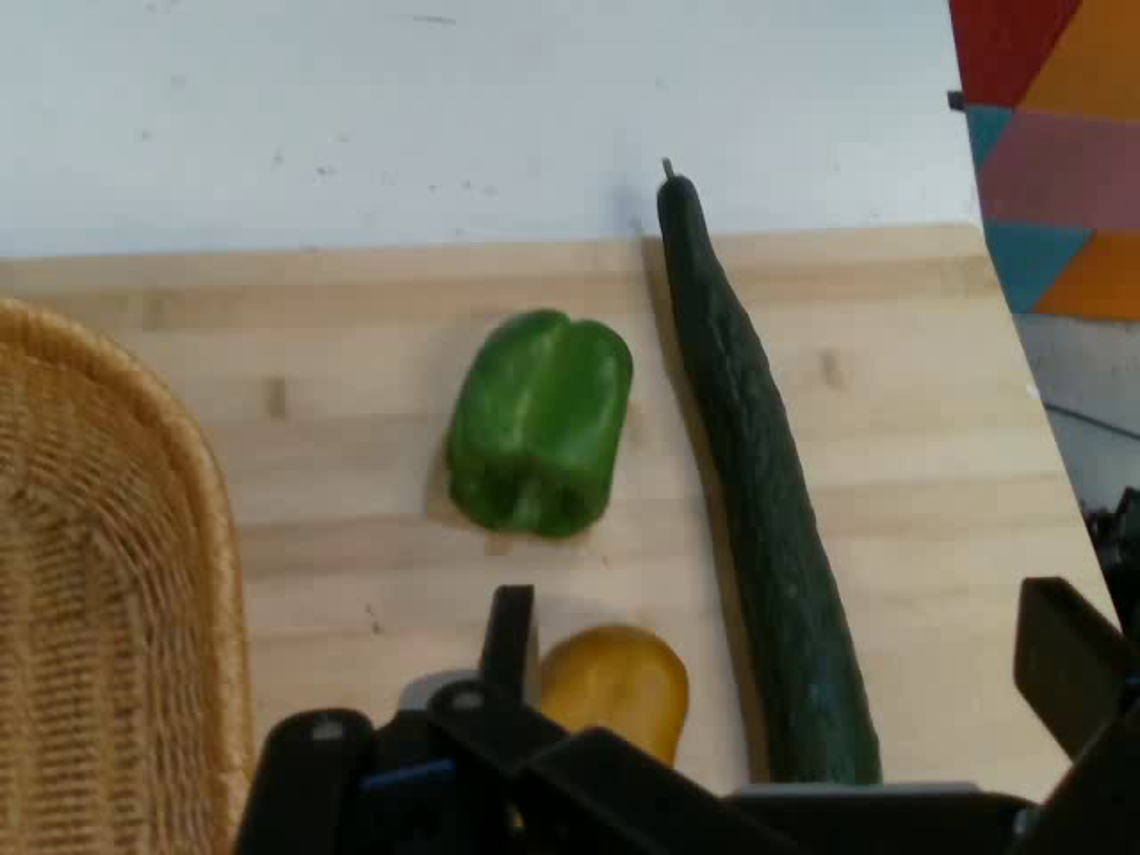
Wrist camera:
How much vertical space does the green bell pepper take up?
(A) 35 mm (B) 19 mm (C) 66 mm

(C)

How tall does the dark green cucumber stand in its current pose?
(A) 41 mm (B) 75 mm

(A)

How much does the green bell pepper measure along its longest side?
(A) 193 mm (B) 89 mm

(B)

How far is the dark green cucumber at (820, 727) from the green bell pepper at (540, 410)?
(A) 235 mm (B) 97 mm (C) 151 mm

(C)

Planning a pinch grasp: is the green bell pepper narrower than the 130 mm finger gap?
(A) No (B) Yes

(B)

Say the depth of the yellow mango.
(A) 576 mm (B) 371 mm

(B)

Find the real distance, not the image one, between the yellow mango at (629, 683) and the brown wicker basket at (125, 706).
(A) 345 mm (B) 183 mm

(B)

